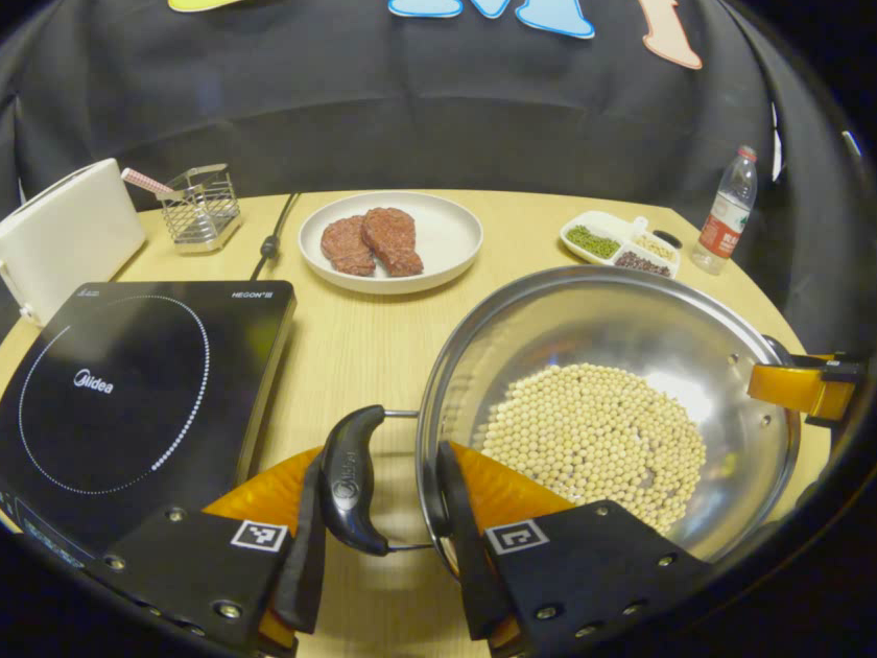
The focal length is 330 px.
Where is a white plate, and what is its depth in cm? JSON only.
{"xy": [449, 231], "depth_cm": 41.0}
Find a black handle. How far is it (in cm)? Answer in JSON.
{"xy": [347, 463], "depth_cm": 11.2}
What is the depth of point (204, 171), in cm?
39.7
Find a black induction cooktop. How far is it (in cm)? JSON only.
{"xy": [128, 419], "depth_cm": 14.7}
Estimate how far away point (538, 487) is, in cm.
9.1
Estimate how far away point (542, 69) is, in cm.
40.0
